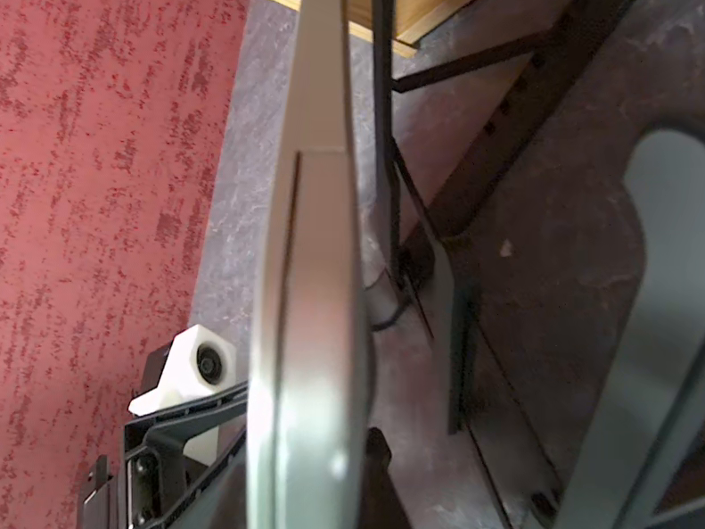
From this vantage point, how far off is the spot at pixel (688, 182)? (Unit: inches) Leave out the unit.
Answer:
3.8
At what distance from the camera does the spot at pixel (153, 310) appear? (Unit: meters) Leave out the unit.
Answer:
0.770
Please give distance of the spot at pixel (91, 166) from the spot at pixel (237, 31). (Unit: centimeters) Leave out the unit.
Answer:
29.8
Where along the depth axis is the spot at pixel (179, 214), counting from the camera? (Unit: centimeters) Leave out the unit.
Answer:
79.7
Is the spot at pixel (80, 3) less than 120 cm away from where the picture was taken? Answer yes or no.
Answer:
yes
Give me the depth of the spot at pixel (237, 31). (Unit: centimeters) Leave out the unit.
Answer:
86.4
